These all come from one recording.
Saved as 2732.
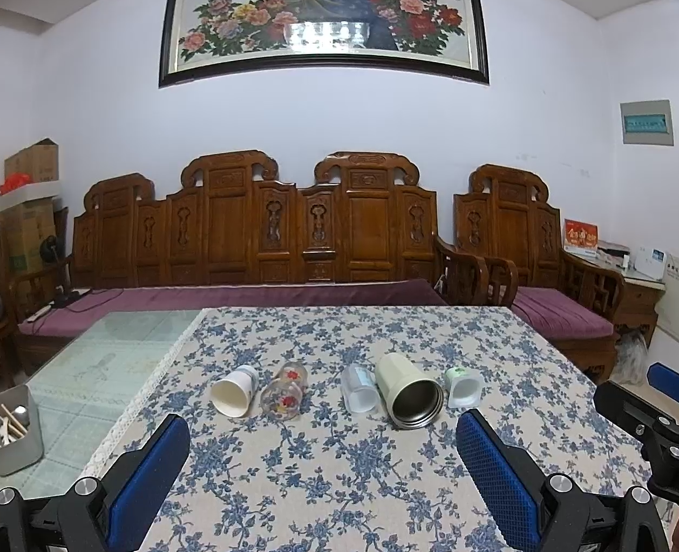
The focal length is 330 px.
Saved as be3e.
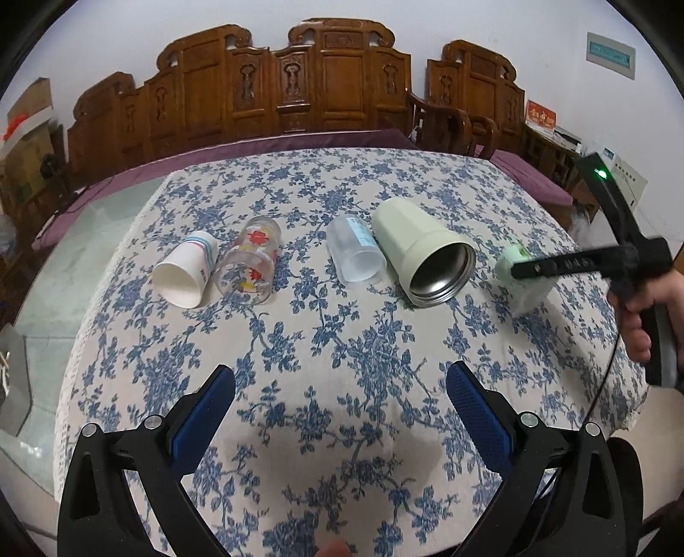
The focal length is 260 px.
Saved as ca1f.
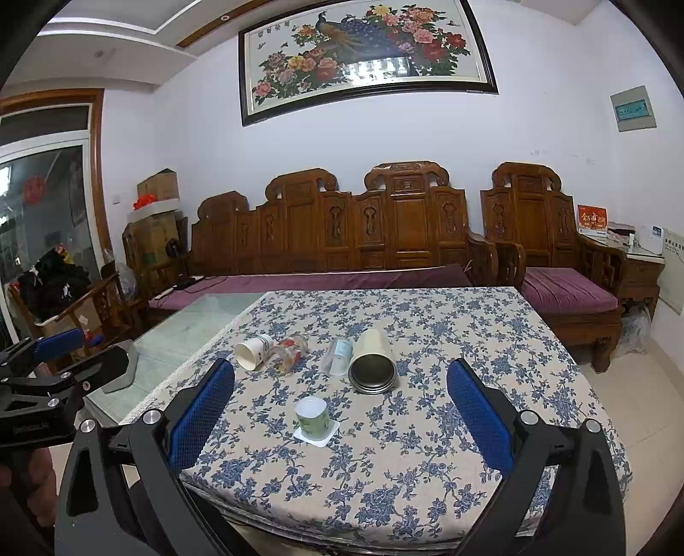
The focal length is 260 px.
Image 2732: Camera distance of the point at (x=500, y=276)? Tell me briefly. 3.9 feet or so.
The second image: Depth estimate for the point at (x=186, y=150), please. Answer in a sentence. It's 3.4 feet away.
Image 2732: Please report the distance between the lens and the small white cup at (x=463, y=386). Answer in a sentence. It's about 1.8 feet away.
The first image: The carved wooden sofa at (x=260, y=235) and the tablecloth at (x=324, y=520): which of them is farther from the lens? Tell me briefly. The carved wooden sofa, by depth.
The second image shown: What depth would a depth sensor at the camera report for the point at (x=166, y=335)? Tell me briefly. 0.9 feet from the camera.
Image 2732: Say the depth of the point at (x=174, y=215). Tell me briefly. Roughly 5.2 feet.
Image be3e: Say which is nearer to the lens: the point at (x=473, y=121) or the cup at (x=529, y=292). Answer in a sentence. The cup at (x=529, y=292) is closer.
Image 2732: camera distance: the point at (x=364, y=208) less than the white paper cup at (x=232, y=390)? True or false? False
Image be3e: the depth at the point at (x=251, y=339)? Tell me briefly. Looks like 0.9 feet.
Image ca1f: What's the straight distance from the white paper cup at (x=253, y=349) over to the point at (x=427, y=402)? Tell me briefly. Around 1.3 feet.
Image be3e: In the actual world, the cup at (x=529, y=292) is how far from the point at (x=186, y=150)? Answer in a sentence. It's about 4.9 feet.
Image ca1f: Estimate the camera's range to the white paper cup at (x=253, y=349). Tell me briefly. Looks like 1.9 feet.
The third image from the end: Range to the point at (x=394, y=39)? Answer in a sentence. The point at (x=394, y=39) sits about 4.7 feet away.
